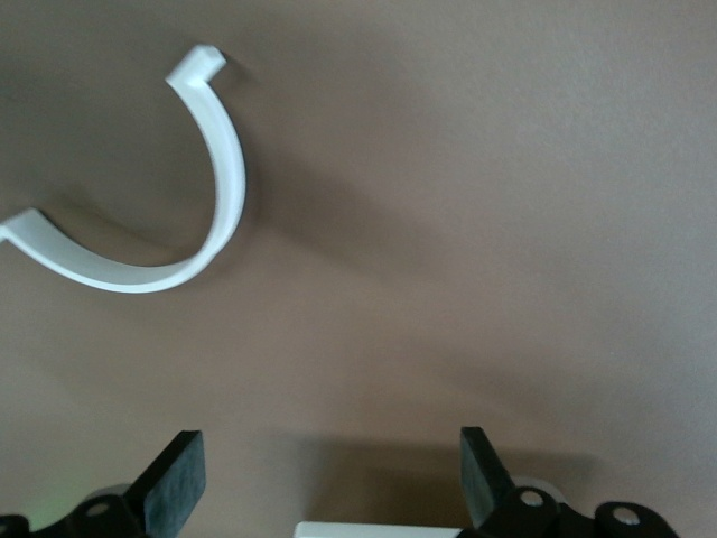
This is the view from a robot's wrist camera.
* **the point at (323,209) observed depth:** 28 centimetres.
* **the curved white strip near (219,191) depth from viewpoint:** 26 centimetres.
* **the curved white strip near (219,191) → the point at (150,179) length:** 5 centimetres.
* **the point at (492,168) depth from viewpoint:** 26 centimetres.
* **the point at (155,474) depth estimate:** 12 centimetres.
